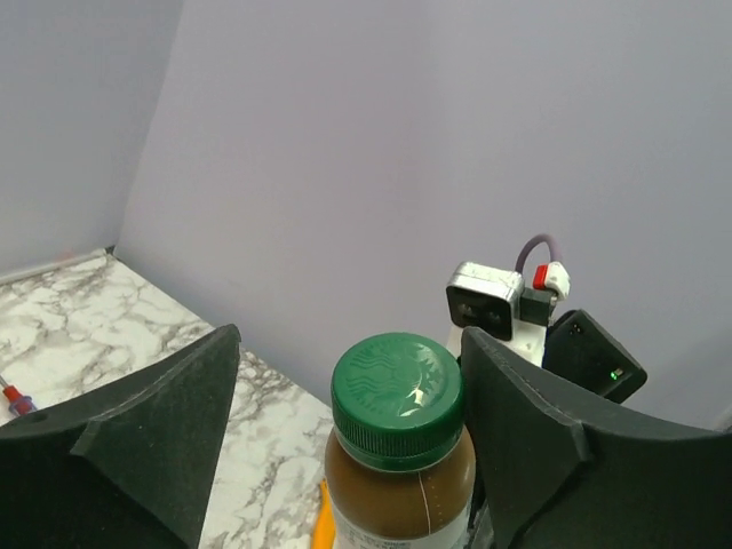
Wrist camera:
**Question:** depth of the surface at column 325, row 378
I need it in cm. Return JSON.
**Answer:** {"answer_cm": 83.8}

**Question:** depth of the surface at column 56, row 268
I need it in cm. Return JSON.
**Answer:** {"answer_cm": 76.0}

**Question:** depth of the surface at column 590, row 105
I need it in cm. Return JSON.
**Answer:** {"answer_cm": 57.7}

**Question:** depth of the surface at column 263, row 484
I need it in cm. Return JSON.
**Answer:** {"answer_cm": 61.4}

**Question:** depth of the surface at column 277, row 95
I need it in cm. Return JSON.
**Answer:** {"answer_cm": 70.6}

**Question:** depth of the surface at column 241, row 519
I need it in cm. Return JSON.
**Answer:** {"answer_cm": 55.8}

